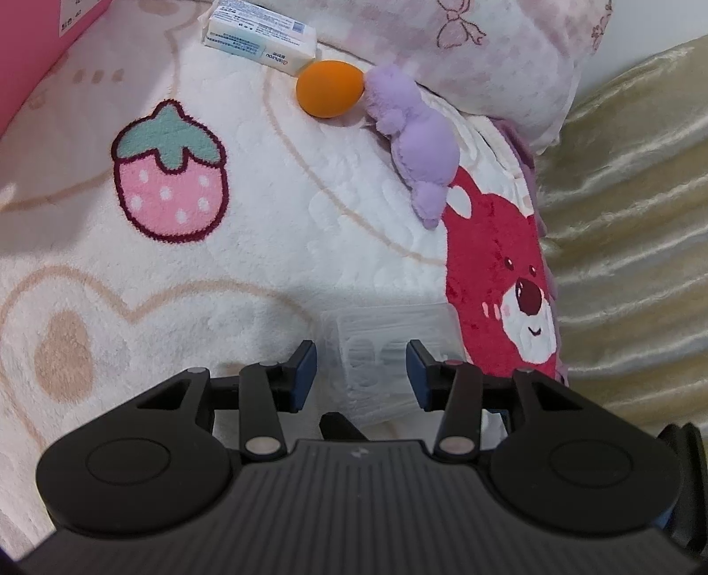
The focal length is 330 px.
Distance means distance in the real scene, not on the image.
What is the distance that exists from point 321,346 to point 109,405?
10.1 cm

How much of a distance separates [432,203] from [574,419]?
0.175m

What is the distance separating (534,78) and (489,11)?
0.098m

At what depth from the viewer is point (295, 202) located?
6.83 inches

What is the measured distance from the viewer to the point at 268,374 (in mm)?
99

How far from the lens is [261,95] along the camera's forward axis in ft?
0.587

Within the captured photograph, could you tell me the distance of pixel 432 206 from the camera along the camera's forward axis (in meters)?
0.216

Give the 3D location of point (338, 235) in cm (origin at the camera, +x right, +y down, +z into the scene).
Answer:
(-1.0, -2.1, 18.5)

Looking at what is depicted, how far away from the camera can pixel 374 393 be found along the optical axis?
0.146m

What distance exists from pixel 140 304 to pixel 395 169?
185 millimetres

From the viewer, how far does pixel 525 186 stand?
13.53 inches

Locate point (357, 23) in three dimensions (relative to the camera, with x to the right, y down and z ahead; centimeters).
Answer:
(0.1, -20.4, 21.4)

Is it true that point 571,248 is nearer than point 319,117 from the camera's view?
No

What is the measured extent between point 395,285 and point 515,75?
0.269m

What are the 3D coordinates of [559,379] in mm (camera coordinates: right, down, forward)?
(216, 115, 292)

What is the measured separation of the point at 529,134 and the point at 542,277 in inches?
7.58

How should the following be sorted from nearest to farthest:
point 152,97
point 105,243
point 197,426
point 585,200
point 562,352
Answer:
1. point 197,426
2. point 105,243
3. point 152,97
4. point 562,352
5. point 585,200

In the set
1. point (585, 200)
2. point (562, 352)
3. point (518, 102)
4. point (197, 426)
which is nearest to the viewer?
point (197, 426)

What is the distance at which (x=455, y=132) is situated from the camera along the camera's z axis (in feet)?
0.973

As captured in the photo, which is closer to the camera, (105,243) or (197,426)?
(197,426)

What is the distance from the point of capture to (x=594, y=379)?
0.468 metres

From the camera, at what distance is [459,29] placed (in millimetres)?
228

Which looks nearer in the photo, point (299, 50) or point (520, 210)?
point (299, 50)
